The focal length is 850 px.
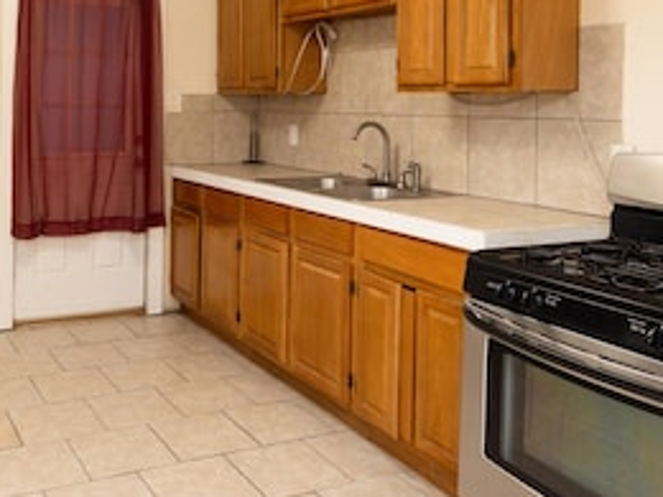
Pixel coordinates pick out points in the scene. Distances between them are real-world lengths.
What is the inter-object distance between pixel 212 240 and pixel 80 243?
35.7 inches

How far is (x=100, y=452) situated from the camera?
309cm

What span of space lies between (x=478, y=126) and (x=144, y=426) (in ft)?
5.94

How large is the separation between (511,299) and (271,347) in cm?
186

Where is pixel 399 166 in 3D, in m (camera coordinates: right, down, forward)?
(0.30, -0.38, 4.01)

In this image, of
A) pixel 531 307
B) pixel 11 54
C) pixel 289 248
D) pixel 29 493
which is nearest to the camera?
pixel 531 307

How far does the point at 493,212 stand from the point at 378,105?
129cm

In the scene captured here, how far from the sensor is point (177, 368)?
161 inches

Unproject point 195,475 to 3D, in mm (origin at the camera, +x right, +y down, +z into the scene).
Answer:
(-482, 787, 2950)

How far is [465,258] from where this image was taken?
264cm

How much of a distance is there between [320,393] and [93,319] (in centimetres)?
186

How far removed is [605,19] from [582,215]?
2.19 ft

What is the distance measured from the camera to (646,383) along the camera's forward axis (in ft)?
5.98

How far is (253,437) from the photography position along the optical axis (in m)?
3.32

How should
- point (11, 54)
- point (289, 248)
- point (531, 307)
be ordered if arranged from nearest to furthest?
1. point (531, 307)
2. point (289, 248)
3. point (11, 54)

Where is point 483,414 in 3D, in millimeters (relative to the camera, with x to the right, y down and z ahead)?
(381, 424, 2265)

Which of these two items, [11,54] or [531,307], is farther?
[11,54]

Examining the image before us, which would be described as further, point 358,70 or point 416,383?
point 358,70

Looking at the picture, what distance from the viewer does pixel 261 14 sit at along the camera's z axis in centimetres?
448

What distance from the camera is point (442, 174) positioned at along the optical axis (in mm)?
3739

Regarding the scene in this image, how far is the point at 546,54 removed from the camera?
9.74 ft

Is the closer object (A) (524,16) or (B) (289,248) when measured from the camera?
(A) (524,16)

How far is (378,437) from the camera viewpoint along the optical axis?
3290 mm
